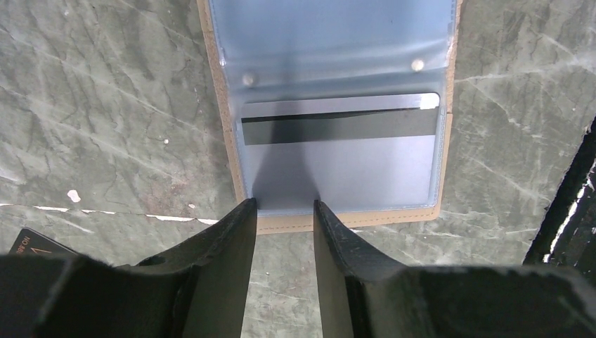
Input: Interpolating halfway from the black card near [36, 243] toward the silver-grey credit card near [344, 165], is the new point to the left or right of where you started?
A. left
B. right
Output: B
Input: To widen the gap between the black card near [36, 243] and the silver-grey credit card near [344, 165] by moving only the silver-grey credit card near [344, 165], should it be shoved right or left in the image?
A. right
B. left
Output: A
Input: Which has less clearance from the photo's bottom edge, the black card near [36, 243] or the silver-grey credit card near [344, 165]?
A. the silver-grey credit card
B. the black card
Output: B
